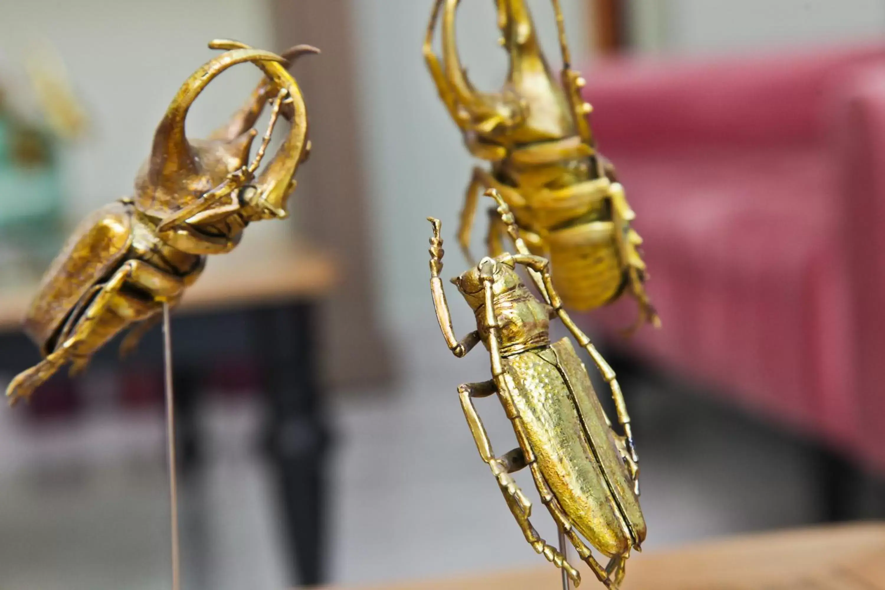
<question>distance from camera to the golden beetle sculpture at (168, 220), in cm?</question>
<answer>approximately 31.7 cm</answer>
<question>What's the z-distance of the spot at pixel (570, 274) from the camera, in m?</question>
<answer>approximately 0.354 m</answer>
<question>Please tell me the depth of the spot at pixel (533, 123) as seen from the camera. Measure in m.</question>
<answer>approximately 0.348 m</answer>
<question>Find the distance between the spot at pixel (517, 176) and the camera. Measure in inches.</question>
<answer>approximately 13.9 in</answer>
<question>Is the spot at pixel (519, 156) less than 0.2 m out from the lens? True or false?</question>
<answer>false</answer>
